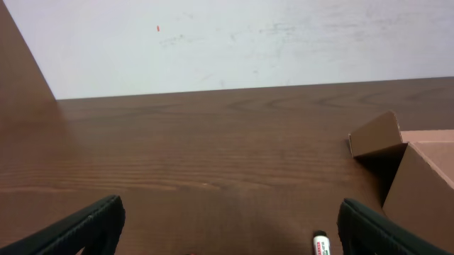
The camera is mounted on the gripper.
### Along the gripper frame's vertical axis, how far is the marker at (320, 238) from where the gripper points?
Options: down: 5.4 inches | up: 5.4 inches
down: 5.4 inches

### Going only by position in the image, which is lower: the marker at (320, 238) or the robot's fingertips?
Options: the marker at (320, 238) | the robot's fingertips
the marker at (320, 238)

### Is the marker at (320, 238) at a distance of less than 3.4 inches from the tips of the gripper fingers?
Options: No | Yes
No

